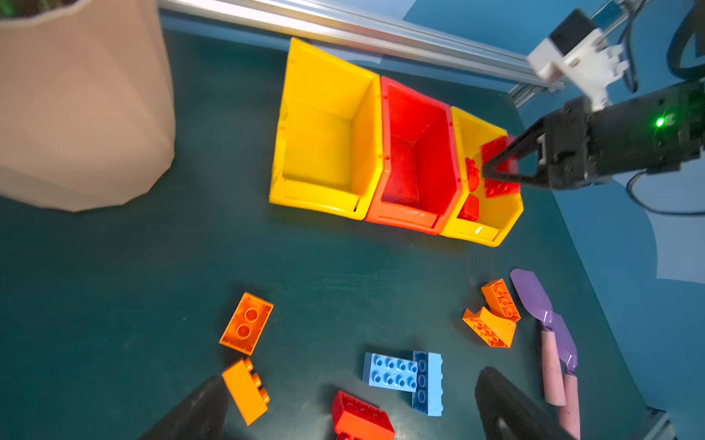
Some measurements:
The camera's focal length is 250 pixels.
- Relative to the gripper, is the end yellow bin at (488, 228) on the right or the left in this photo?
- Right
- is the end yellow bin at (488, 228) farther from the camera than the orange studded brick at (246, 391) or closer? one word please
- Farther
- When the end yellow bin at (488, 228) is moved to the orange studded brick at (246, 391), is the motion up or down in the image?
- Down
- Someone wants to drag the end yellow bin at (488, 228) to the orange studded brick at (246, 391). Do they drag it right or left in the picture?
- Left
